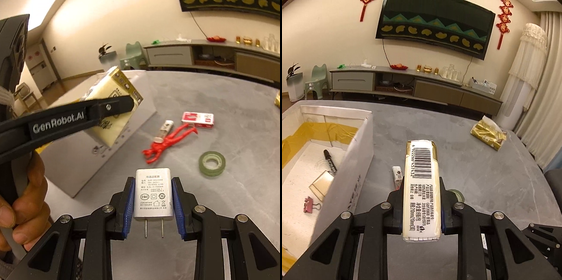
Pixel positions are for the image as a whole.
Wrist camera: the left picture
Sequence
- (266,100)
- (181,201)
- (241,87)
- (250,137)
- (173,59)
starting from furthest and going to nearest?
(173,59) → (241,87) → (266,100) → (250,137) → (181,201)

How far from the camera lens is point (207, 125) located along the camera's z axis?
28.0 cm

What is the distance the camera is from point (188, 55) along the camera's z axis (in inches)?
51.84

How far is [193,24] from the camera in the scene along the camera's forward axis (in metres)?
1.219

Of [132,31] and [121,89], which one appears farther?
[132,31]

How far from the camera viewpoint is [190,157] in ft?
0.813

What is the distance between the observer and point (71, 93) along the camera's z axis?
39.2cm

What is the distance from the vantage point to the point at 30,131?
0.184 ft

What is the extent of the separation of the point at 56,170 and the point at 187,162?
23.0cm

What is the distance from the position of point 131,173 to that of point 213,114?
0.235 meters

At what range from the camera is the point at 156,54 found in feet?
5.092

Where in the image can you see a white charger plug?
[154,195]

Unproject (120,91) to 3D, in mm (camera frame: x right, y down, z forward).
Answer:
(-20, -51, 143)

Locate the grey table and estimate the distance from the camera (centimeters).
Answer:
[259, 176], 17.3 centimeters

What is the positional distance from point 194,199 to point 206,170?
0.148 m

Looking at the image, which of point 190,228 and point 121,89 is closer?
point 190,228

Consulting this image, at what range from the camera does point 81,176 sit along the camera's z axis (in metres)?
0.260

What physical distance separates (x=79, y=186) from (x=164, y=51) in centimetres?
169.3

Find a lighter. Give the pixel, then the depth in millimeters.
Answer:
(165, 131), 290 millimeters

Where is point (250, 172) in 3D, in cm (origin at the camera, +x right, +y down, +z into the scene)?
(18.4, 5.4, 18.4)
